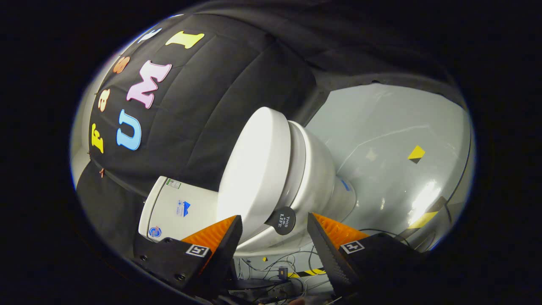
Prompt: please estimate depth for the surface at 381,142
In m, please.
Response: 0.412 metres

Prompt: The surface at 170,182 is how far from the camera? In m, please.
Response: 0.449 metres

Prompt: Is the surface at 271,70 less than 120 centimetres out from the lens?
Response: yes

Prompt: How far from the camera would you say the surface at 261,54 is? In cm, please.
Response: 58.9 centimetres

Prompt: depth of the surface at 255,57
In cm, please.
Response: 59.3 centimetres

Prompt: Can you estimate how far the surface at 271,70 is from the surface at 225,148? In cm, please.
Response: 63.8 centimetres

